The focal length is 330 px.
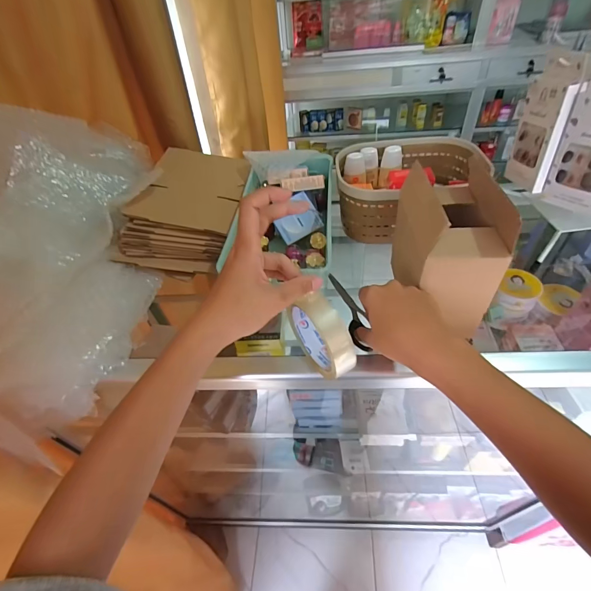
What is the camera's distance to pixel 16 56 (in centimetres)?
47.4

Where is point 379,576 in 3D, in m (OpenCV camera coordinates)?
(0.267, 0.886, 1.040)

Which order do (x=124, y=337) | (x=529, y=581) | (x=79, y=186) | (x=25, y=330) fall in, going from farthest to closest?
(x=529, y=581), (x=79, y=186), (x=124, y=337), (x=25, y=330)

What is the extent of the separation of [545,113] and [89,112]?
0.693 metres

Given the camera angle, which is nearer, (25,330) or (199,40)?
(25,330)

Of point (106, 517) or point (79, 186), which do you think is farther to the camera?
point (79, 186)

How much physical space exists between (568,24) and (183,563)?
261.3 centimetres

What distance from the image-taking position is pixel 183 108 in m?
0.644

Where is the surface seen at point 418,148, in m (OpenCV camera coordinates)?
(0.199, -0.238, 0.535)

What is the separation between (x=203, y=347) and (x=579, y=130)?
1.476 feet

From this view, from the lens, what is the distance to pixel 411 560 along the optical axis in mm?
1063

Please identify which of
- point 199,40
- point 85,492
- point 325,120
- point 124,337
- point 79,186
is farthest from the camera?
point 325,120

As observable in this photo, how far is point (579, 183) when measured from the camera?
0.380 m

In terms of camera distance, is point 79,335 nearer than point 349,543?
Yes

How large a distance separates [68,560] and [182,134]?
672 millimetres

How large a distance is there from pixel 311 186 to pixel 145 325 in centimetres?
31.2

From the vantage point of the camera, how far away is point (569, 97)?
0.354m

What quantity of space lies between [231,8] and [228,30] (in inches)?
1.84

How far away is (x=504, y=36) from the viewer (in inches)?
58.31

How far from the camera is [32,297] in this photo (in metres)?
0.387

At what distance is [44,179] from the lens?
450 mm

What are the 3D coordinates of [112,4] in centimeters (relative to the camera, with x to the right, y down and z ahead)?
(-30.5, -48.3, 54.7)

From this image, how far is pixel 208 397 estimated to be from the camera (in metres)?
0.479
